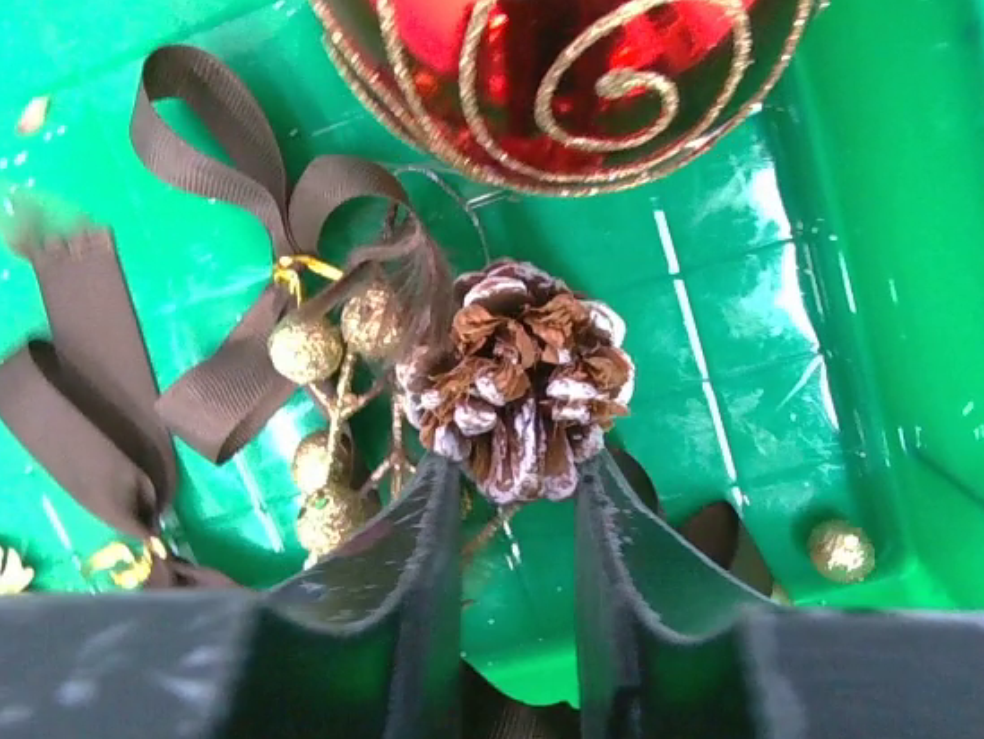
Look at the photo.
Q1. I'm curious, which is larger in real life, the gold ornament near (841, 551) or the pinecone?
A1. The pinecone

Q2. Vertically in the frame, which direction is the gold ornament from the pinecone: down or up?
A2. Down

Q3. Across the image, toward the pinecone, which way does the gold ornament need to go? Left or right?
A3. Left

